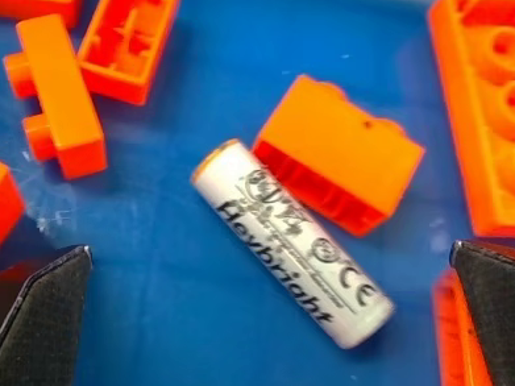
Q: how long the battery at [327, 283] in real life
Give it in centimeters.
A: 5.1 centimeters
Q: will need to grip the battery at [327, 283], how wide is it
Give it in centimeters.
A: 1.4 centimeters
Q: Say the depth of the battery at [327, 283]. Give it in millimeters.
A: 107 millimeters
